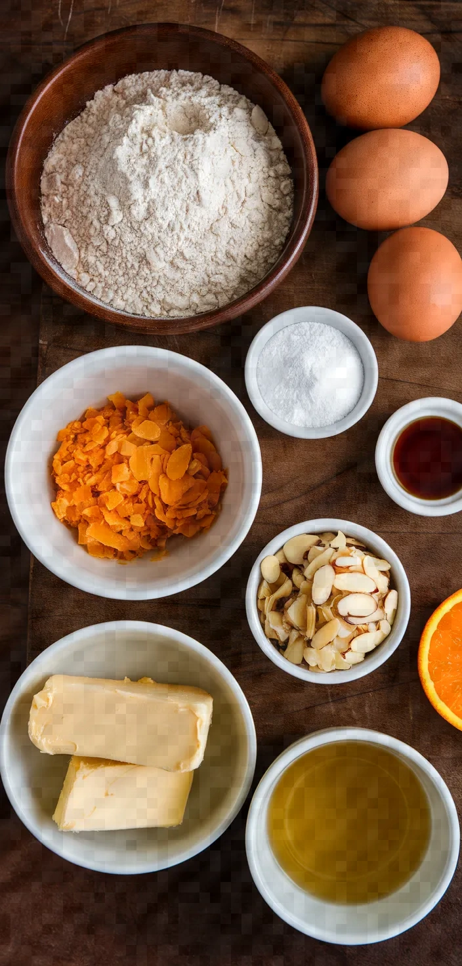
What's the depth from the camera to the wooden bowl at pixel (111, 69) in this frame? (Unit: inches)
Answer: Maybe 17.6 inches.
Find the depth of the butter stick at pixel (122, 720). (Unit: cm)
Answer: Somewhere near 41.8 centimetres.
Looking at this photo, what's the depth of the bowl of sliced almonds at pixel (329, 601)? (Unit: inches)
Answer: About 16.9 inches.
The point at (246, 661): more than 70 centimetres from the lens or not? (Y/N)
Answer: N.
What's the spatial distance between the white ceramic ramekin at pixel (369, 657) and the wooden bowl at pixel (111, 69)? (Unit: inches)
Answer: About 12.9 inches apart.
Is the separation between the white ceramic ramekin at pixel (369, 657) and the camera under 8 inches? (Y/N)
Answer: N.
